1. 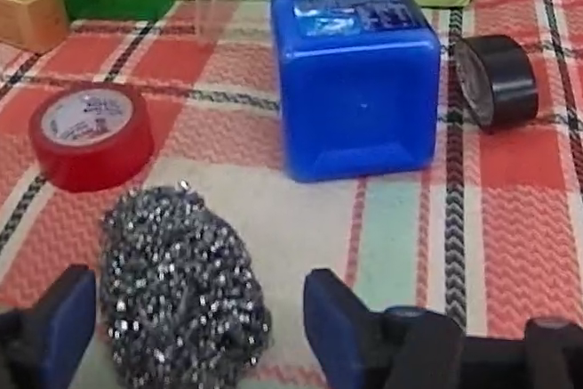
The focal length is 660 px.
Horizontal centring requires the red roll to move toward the right.
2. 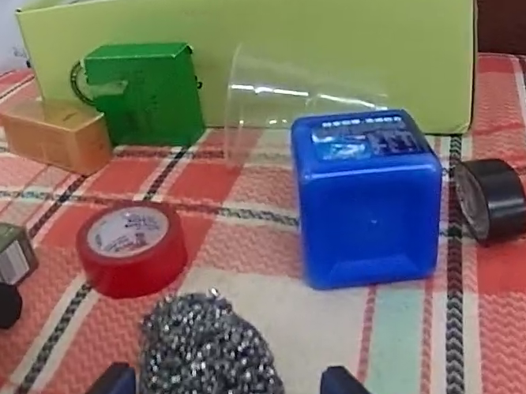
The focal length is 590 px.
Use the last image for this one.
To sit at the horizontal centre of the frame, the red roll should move right.
